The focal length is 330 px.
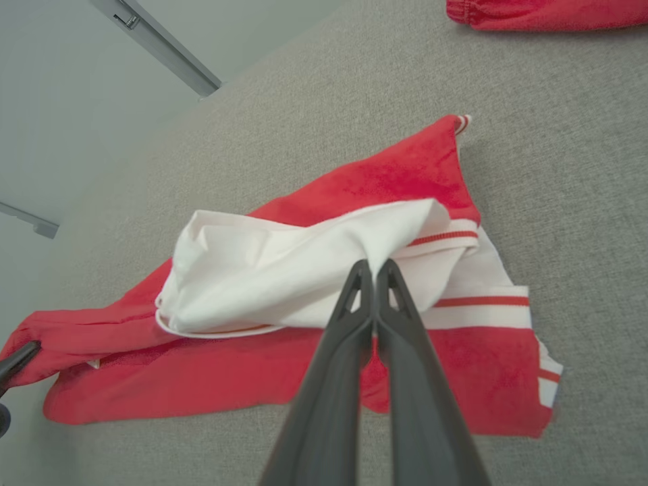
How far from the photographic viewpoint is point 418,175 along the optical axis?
5.76 inches

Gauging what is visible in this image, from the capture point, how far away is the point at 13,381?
316 mm

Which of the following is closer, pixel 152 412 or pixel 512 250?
pixel 512 250

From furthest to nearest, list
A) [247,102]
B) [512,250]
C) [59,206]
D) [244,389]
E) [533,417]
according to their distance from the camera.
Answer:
[59,206] → [247,102] → [244,389] → [512,250] → [533,417]

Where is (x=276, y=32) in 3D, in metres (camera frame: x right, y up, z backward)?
(-0.092, 0.413, -0.655)

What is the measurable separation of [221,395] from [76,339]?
16.2cm

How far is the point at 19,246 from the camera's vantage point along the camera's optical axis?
121.5cm

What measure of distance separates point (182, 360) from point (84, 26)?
0.750 m

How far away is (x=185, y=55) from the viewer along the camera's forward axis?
2.349ft

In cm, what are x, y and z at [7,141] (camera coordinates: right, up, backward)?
(-81.8, 26.3, -91.2)

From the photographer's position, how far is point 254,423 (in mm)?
211

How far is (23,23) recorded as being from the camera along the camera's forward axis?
657 millimetres

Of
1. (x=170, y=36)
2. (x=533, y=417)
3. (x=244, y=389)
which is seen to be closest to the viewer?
(x=533, y=417)

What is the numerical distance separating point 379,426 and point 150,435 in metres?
0.215

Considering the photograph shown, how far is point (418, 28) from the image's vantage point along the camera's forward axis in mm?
222

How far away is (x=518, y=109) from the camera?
16.2 centimetres

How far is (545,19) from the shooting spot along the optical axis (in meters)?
0.160

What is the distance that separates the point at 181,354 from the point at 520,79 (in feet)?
0.887

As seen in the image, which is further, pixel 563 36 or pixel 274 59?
pixel 274 59

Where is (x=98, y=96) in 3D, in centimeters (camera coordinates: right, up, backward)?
(-51.2, 33.3, -79.8)

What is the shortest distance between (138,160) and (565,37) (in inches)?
19.32

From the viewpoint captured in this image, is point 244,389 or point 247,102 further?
point 247,102

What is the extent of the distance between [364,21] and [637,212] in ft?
0.797
